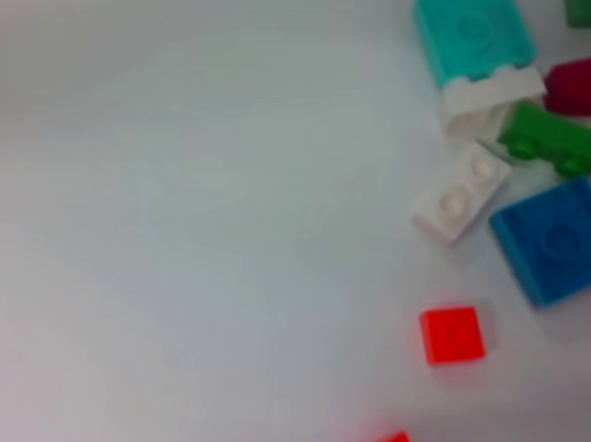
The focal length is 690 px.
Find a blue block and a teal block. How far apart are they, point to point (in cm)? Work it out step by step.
Blue block: pixel (557, 240), depth ≈ 21.8 cm
Teal block: pixel (472, 27), depth ≈ 23.9 cm
Offset across the image ≈ 7.4 cm
Depth offset = 23.9 - 21.8 = 2.1 cm
Total distance = √(offset across the image² + depth offset²) = √(7.4² + 2.1²) = 7.7 cm
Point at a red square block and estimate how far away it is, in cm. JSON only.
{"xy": [453, 334], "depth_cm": 21.2}
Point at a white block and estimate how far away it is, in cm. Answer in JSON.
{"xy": [461, 199], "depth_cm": 22.2}
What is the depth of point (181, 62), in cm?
25.0
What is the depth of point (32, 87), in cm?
24.9
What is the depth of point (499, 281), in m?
0.225
